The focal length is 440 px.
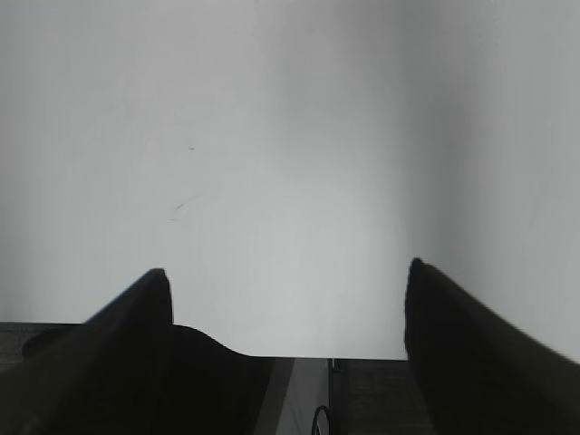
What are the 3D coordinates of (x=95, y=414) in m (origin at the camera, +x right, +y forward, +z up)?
(-0.032, 0.074, -0.035)

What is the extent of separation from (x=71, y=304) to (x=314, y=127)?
24.6cm

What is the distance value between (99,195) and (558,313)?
359 mm

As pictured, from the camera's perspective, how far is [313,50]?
1.070ft

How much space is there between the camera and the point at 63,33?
0.345 meters

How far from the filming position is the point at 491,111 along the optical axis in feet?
1.039

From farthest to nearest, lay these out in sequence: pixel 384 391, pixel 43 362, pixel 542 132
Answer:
pixel 384 391 > pixel 542 132 > pixel 43 362

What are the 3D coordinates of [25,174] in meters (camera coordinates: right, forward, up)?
(-0.214, 0.361, 0.022)

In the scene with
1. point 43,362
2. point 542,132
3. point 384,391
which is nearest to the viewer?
point 43,362

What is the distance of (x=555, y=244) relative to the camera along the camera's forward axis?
32.1 centimetres

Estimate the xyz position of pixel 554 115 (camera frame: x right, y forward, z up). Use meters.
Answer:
(0.182, 0.312, 0.060)

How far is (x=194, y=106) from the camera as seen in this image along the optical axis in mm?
340

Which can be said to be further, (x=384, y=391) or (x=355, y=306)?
(x=384, y=391)

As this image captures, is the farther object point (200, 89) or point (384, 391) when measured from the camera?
point (384, 391)

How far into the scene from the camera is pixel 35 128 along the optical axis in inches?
14.01

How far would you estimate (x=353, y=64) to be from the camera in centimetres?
32.4

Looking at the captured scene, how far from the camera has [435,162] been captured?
32.5cm

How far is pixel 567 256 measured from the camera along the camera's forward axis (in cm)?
32.1

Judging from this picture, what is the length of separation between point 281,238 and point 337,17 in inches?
6.61

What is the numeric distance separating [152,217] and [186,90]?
0.102 metres

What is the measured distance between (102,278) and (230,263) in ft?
0.350

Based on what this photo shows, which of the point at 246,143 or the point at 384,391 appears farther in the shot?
the point at 384,391

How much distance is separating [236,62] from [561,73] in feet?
0.752
